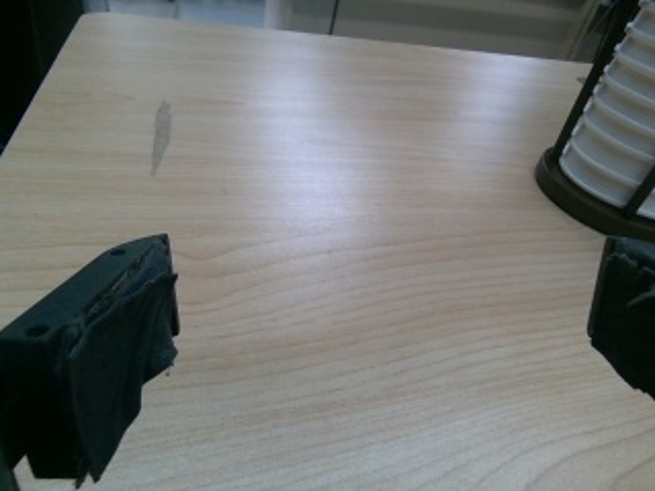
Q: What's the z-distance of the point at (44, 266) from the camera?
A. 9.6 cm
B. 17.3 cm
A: B. 17.3 cm
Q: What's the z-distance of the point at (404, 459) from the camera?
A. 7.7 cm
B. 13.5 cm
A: B. 13.5 cm
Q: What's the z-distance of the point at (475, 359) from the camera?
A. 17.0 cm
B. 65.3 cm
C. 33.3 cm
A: A. 17.0 cm
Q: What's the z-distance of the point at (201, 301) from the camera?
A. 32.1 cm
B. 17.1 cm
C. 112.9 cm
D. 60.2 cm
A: B. 17.1 cm
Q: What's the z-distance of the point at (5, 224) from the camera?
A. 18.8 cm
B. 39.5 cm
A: A. 18.8 cm
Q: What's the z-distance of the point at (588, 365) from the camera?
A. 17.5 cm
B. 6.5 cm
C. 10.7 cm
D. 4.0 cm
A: A. 17.5 cm
